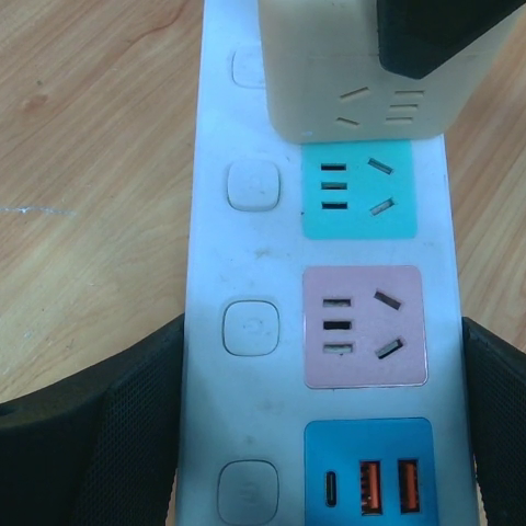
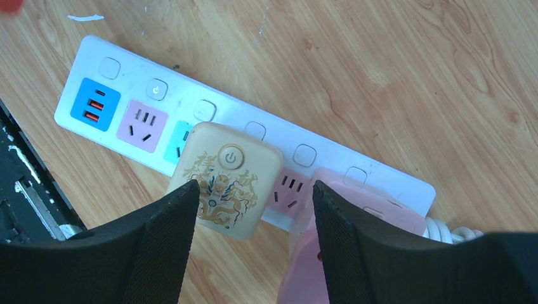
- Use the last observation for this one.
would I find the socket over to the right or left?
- Left.
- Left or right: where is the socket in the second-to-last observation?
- Right.
